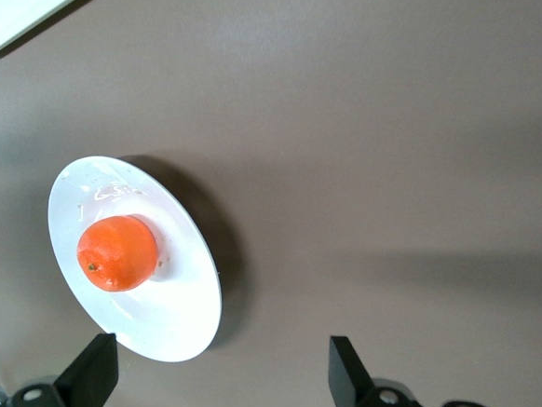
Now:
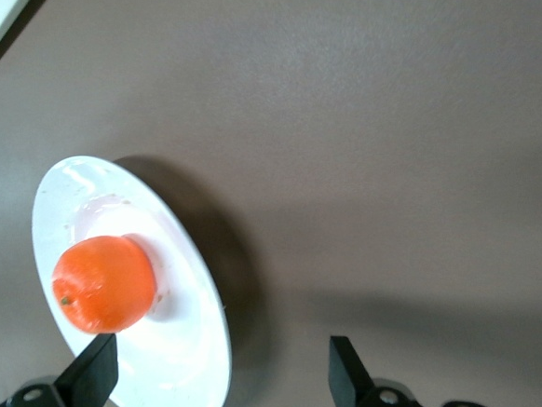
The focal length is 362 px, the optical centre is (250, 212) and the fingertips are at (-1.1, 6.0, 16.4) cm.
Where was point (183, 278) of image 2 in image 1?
[181, 249]
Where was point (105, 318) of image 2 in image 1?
[123, 279]
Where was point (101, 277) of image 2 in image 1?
[121, 249]
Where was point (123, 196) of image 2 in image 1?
[133, 187]
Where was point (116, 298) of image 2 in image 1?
[131, 264]
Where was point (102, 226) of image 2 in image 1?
[111, 207]
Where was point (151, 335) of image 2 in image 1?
[151, 291]
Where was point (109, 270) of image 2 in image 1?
[126, 244]
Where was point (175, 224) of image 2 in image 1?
[179, 210]
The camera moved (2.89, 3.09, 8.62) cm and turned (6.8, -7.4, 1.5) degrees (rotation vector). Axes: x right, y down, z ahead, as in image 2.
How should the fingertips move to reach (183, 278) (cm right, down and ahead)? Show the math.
Match in image 1: (181, 249)
Lens distortion: small
Corrected for the turn = (181, 249) rotated by (-6.8, 7.4, -1.5) degrees = (229, 293)
Disparity in x = 229 - 183 = 46 px
Pixels from centre = 229 - 250 = -21 px
Depth = (focal length * move right - pixels from centre * move ahead) / disparity = (362 * 2.89 - (-21) * 8.62) / 46 = (1046.18 - (-181.02)) / 46 = 1227.2 / 46 = 26.7 cm
Right of the camera = (x - centre x) * depth / focal length = (183 - 250) * 26.7 / 362 = -4.9 cm
Down from the camera = (y - centre y) * depth / focal length = (278 - 212) * 26.7 / 362 = 4.9 cm
From the fingertips = (right, down, depth) - fingertips = (-4.9, 4.9, 26.7) - (-1.1, 6.0, 16.4) = (-3.8, -1.1, 10.3) cm
If I closed now, would that point be between the fingertips? no
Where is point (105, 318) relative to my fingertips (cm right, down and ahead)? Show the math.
Match in image 1: (123, 279)
Lens distortion: small
Corrected for the turn = (123, 279) rotated by (-6.8, 7.4, -1.5) degrees = (173, 324)
Disparity in x = 173 - 105 = 68 px
Pixels from centre = 173 - 250 = -77 px
Depth = (focal length * move right - pixels from centre * move ahead) / disparity = (362 * 2.89 - (-77) * 8.62) / 68 = (1046.18 - (-663.74)) / 68 = 1709.92 / 68 = 25.1 cm
Right of the camera = (x - centre x) * depth / focal length = (105 - 250) * 25.1 / 362 = -10.1 cm
Down from the camera = (y - centre y) * depth / focal length = (318 - 212) * 25.1 / 362 = 7.3 cm
From the fingertips = (right, down, depth) - fingertips = (-10.1, 7.3, 25.1) - (-1.1, 6.0, 16.4) = (-9.0, 1.3, 8.7) cm
If I closed now, would that point be between the fingertips? no
